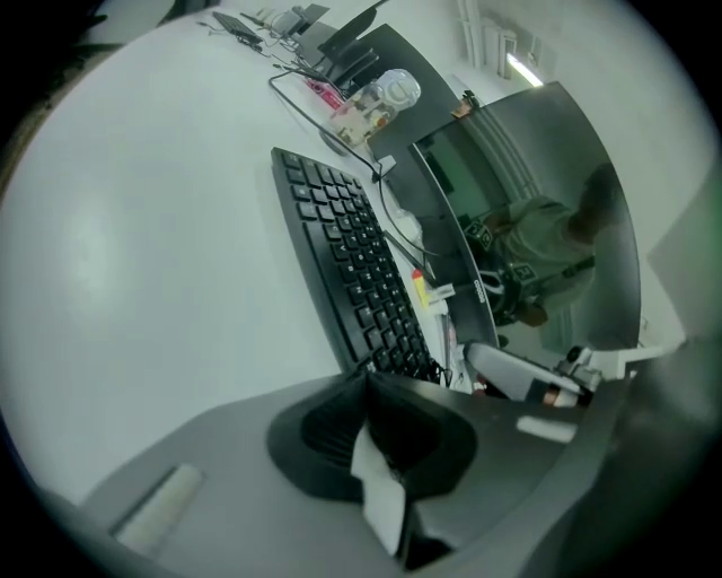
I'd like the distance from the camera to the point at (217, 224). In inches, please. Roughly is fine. 3 inches.
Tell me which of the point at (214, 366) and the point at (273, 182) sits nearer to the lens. The point at (214, 366).
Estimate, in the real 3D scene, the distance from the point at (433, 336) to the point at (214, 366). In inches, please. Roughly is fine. 13 inches.
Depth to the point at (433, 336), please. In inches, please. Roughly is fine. 12 inches.
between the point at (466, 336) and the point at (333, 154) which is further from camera The point at (466, 336).
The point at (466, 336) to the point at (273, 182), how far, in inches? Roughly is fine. 20 inches.
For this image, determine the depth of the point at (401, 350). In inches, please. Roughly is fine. 6 inches.
